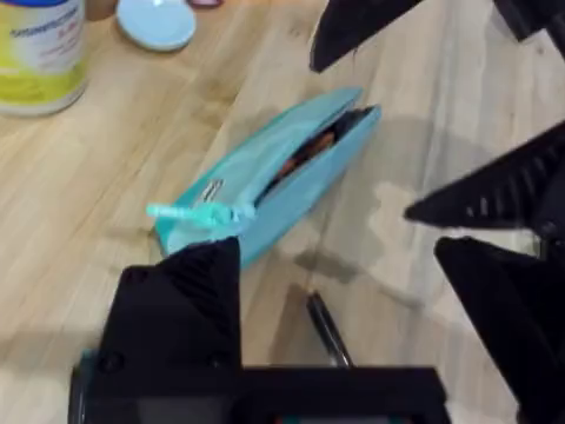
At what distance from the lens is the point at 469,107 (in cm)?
57.6

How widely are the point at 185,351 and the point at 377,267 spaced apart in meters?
0.326

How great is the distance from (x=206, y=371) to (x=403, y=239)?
14.50 inches

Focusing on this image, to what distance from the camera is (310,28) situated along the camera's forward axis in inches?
20.85

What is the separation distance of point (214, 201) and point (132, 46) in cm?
22.9

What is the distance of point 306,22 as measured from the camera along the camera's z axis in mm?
531

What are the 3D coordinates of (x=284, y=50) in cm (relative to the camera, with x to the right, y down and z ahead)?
(0.1, -18.6, 49.9)

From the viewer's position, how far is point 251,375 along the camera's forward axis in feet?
0.357

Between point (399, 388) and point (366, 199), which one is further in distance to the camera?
point (366, 199)

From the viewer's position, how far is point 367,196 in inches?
17.97

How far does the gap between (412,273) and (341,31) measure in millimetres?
276

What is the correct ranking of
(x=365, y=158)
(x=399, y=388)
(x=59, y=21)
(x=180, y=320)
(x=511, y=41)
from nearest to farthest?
1. (x=399, y=388)
2. (x=180, y=320)
3. (x=59, y=21)
4. (x=365, y=158)
5. (x=511, y=41)

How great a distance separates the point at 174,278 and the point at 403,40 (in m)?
0.537

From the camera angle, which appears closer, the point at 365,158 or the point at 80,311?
the point at 80,311

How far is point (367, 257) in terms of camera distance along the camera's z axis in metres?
0.426

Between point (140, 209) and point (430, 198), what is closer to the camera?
point (430, 198)

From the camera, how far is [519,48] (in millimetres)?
676

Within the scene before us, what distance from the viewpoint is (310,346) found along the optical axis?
14.47 inches

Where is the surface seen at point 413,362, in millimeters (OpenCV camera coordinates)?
(118, 136, 399)

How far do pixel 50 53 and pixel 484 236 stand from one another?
0.458m

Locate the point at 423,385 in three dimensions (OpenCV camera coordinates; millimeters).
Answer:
(34, 42, 107)

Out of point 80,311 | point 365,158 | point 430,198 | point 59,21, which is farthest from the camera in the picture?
point 365,158

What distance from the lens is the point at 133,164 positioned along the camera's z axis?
0.374m
